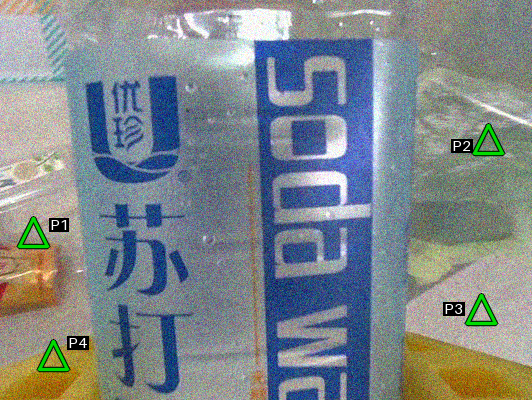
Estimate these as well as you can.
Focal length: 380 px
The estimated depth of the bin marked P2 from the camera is 7 inches.
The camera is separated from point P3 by 18 inches.
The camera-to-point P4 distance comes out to 3 inches.
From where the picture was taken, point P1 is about 15 inches away.
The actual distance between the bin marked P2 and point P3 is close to 14 inches.
